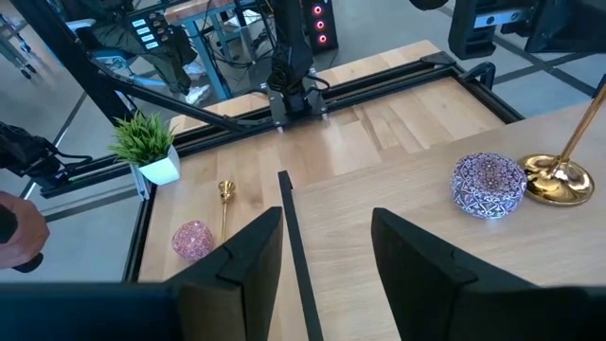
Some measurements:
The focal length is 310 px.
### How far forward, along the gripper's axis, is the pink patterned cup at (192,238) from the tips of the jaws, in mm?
336

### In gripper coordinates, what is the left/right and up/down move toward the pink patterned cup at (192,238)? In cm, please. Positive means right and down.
[-19.1, 22.9]

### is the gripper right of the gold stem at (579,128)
No.

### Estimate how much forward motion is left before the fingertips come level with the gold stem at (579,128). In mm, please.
164

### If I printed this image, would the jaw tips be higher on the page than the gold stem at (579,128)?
No.

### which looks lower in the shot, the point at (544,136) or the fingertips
The fingertips.

